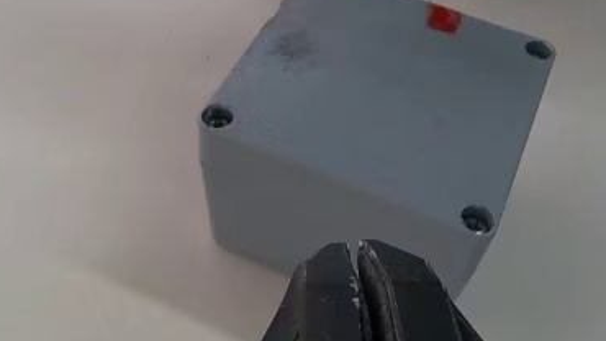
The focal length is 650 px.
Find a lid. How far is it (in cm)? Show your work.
Position in the image: (379, 79)
Edge pixels: (248, 51), (524, 143)
Size in pixels = √((524 - 248)² + (143 - 51)²) = 291 px
True size ≈ 7.4 cm
Depth = focal length × true size / size in pixels = 650 × 7.4 / 291 = 16.5 cm
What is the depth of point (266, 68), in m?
0.166
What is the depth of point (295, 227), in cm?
17.1
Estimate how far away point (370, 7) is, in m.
0.182
